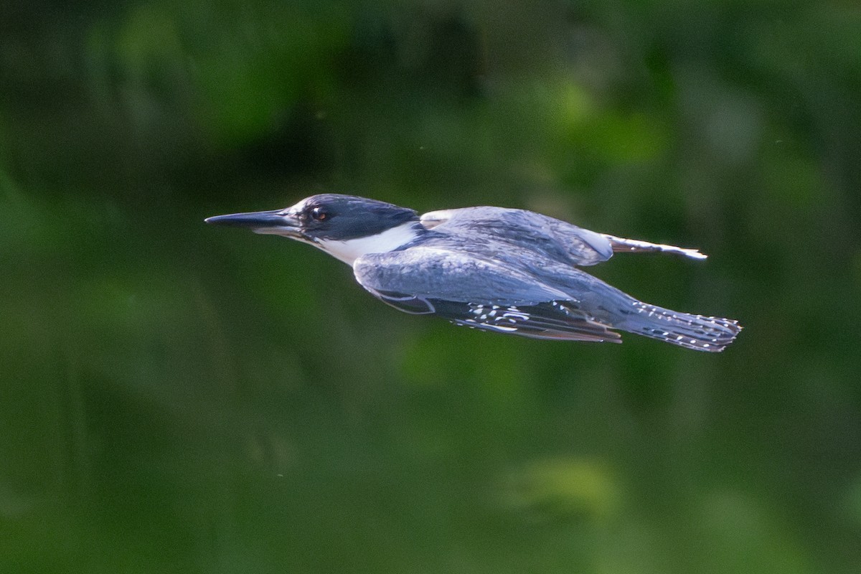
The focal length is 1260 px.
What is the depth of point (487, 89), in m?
0.761
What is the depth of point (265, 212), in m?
0.740
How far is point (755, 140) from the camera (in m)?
0.777
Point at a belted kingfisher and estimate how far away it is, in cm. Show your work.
Position in the image: (486, 267)
Opposite edges: (206, 219), (740, 327)
Apparent span = √((740 − 206)² + (327 − 219)²) = 545 px
Physical span ≈ 31.5 cm
Depth = focal length × physical span / apparent span = 1260 × 31.5 / 545 = 72.8 cm
